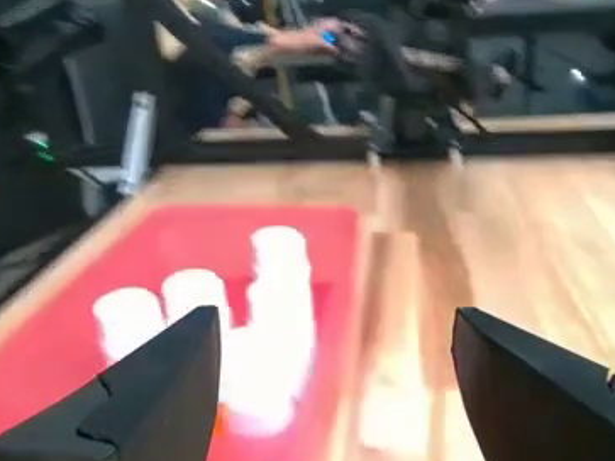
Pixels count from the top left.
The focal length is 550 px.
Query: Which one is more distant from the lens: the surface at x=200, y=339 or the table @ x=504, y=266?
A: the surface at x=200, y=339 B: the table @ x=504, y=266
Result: B
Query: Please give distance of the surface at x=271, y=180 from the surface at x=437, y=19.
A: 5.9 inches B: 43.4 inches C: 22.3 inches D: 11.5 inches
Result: D
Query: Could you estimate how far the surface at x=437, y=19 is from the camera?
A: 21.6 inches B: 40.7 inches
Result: A
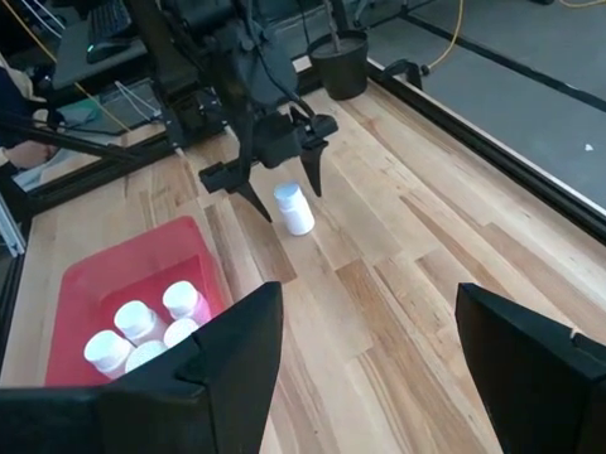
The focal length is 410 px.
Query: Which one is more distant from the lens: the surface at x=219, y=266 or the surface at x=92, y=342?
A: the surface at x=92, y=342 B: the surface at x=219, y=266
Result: B
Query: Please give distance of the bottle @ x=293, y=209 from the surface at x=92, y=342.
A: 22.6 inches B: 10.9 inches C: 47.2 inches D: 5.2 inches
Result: B
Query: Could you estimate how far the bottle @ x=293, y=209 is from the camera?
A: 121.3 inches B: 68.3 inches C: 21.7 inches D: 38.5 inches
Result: C
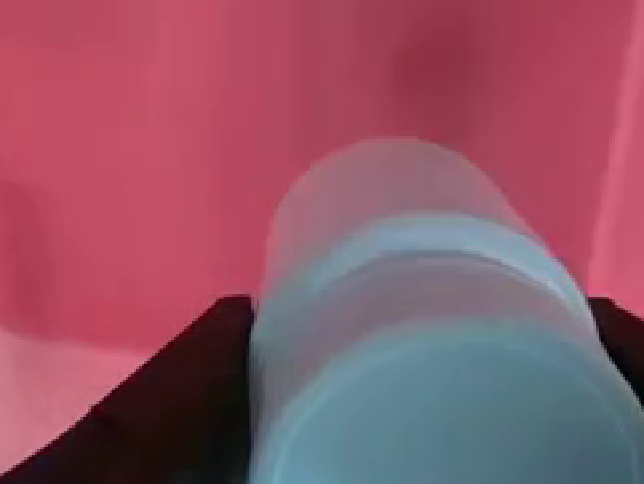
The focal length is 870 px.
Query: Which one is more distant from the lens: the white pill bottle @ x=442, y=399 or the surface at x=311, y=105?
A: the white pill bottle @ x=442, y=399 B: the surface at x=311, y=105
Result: B
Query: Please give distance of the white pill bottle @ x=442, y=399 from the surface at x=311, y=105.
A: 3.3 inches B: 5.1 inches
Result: B
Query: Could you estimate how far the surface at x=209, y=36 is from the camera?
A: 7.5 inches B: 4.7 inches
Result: A
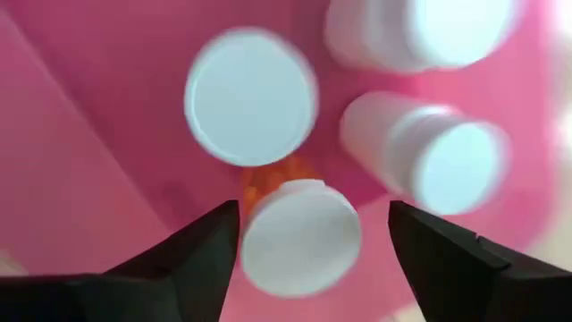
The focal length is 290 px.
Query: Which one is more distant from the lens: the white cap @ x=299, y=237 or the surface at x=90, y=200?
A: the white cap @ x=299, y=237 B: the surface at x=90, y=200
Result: B
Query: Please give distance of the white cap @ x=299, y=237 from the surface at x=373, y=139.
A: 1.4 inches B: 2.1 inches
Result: B
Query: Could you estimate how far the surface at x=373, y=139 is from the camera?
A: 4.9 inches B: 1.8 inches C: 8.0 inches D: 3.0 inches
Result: A
